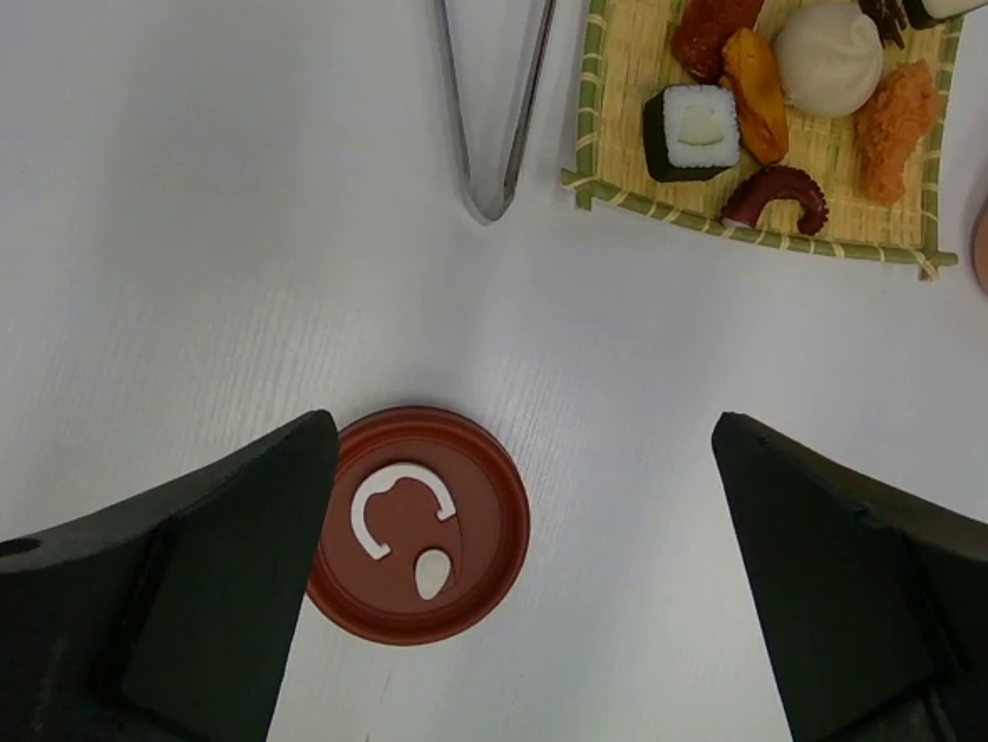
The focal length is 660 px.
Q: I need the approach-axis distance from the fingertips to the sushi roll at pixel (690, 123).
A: Roughly 20.3cm.
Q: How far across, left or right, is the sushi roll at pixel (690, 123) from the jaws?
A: Right 7.4cm.
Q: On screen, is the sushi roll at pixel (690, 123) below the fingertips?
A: No.
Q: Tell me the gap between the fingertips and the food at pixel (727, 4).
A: Roughly 27.4cm.
